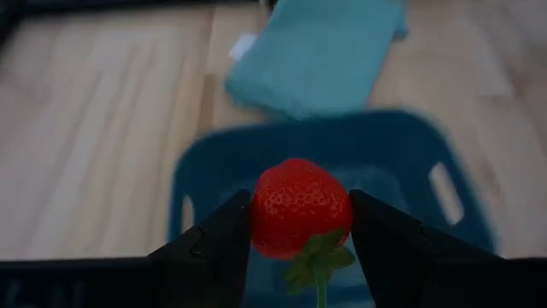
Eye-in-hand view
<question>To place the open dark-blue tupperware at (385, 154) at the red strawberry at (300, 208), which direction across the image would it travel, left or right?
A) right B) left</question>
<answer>B</answer>
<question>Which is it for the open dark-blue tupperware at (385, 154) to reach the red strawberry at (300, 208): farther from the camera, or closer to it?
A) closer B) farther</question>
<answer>A</answer>
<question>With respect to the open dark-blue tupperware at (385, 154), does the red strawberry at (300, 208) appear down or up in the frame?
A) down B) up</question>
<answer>A</answer>
